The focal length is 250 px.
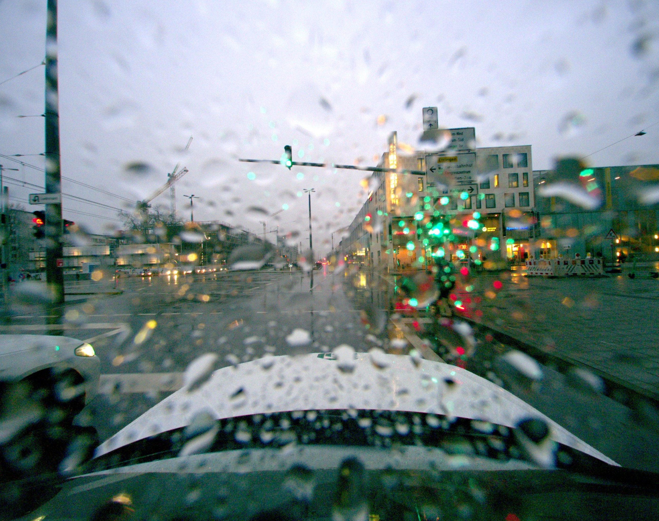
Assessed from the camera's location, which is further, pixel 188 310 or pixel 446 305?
pixel 188 310

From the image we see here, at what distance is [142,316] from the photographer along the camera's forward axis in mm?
7274

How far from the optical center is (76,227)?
33.4 ft

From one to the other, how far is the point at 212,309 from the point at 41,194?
27.9 ft

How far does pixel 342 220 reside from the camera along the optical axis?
184 ft

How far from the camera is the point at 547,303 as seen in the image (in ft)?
23.8

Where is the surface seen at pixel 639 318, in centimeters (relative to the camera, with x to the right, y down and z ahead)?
(640, 122, 516)

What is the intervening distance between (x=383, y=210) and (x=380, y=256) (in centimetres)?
941

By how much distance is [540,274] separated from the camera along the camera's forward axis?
656 inches

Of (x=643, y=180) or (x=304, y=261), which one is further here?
(x=643, y=180)

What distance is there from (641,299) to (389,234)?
38.1 metres

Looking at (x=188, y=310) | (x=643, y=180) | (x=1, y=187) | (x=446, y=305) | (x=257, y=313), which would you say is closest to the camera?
(x=446, y=305)

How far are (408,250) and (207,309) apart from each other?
46791mm

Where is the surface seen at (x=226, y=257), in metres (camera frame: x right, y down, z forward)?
(-25.48, -0.42, 58.44)

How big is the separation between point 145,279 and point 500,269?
61548mm

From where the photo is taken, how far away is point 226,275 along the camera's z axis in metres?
41.4

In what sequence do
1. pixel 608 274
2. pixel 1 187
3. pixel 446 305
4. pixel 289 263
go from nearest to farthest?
pixel 446 305, pixel 1 187, pixel 608 274, pixel 289 263

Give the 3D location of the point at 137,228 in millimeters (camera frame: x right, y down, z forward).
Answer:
(-58393, -8835, 73245)

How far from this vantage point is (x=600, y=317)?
17.7ft

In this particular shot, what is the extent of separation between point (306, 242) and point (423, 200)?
30293 mm

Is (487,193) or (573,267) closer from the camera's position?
(487,193)

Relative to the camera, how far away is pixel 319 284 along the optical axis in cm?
1600

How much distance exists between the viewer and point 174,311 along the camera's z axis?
7681mm
